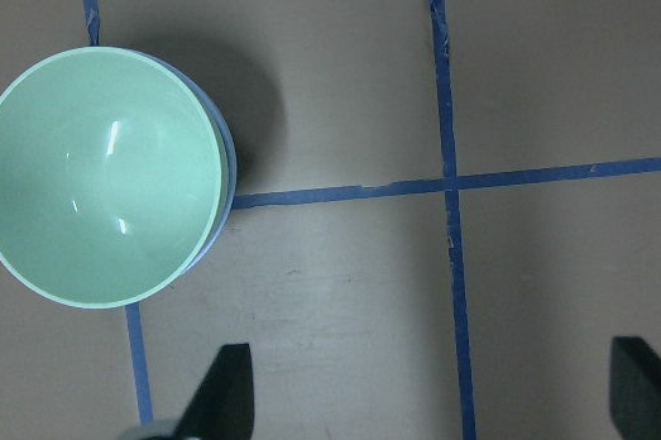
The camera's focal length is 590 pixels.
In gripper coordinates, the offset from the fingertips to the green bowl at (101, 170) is 20.9 cm left, 1.1 cm up and 25.0 cm forward.
